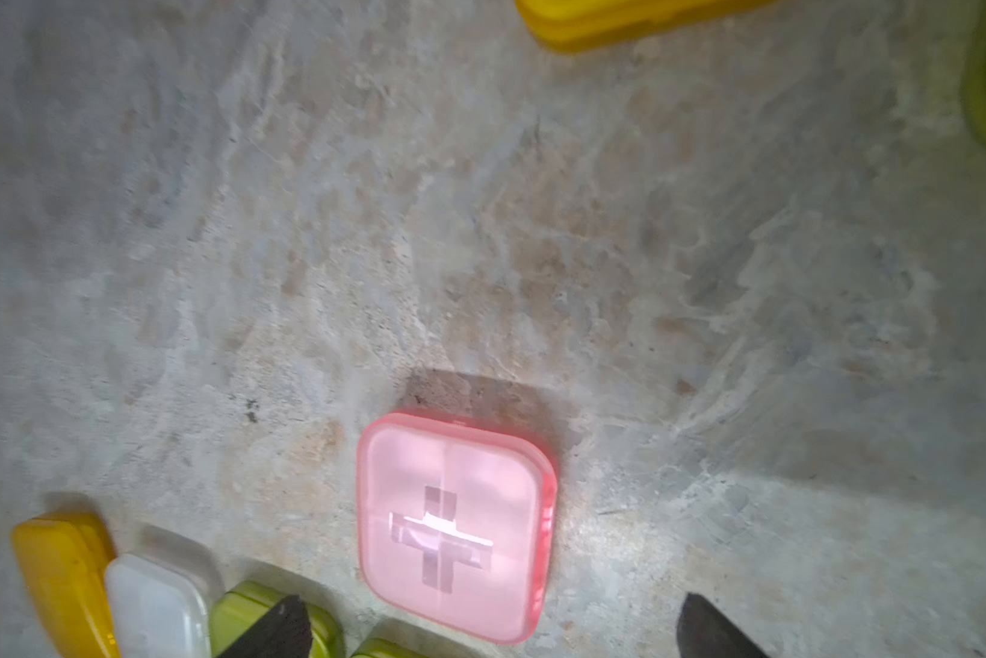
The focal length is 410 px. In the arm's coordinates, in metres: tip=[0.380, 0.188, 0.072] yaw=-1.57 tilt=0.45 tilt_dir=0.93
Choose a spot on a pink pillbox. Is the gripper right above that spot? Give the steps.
Pink pillbox: at (453, 484)
Going straight down, the gripper lands at: (530, 528)
Offset right in the image: about -0.027 m
Offset up in the image: about 0.009 m
Image right, in the arm's axes = (cos(yaw), sin(yaw)) = (cos(-1.57), sin(-1.57)) = (0.001, -1.000)
Image up, in the arm's axes = (-sin(yaw), cos(yaw)) = (1.000, 0.001)
Move = offset right * image right + offset up * image up = -0.027 * (0.001, -1.000) + 0.009 * (1.000, 0.001) = (0.009, 0.027) m
Target = tip + move = (0.380, 0.188) + (0.009, 0.027) = (0.389, 0.215) m
Distance to move = sqrt(0.009^2 + 0.027^2) = 0.028 m
Lined up (within 0.02 m)? 0.028 >= 0.02, so no
